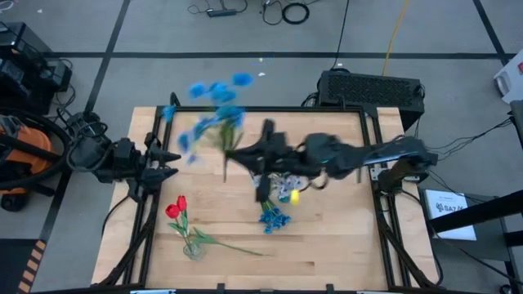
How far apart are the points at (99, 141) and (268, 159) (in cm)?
45.3
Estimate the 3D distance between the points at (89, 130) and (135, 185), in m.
0.278
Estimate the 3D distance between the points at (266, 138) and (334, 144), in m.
0.163
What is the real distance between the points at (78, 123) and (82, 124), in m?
0.014
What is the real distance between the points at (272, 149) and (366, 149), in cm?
23.9
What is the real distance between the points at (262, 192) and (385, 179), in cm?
57.2
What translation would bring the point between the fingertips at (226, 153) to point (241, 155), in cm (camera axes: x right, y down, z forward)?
3.3, 0.5, -0.9
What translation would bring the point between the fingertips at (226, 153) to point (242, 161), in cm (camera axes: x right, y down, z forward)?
3.4, 1.8, -0.3
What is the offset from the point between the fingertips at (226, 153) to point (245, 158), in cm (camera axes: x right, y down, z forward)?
4.2, 1.0, -1.3
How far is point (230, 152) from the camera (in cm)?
56.3
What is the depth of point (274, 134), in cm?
51.9
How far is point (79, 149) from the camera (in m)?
0.567
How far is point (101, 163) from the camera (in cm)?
59.4
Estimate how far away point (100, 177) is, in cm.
62.9
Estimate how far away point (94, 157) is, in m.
0.572
